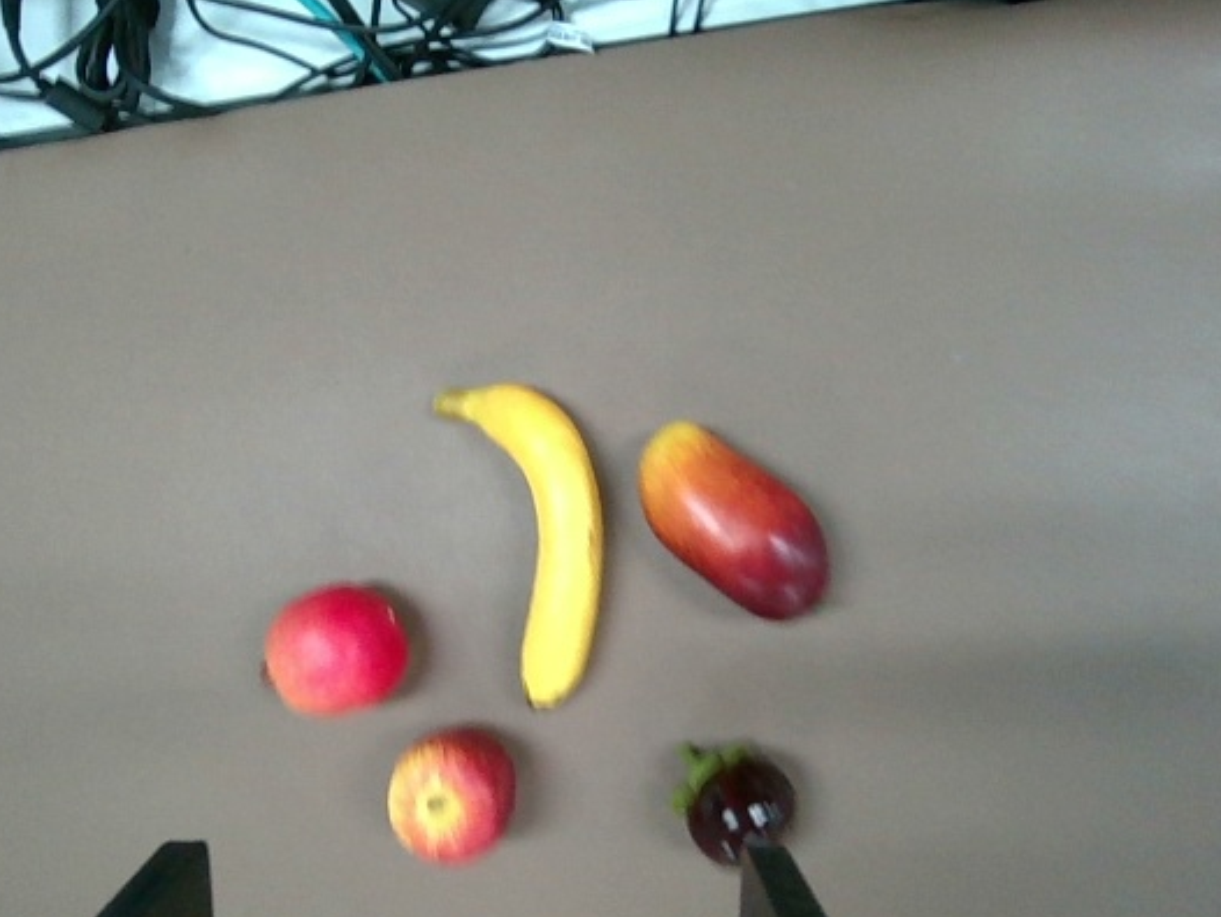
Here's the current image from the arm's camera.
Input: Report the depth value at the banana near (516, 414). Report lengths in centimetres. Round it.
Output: 49 cm
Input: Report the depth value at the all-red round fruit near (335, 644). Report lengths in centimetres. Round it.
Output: 49 cm
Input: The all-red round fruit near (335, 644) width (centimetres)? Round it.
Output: 8 cm
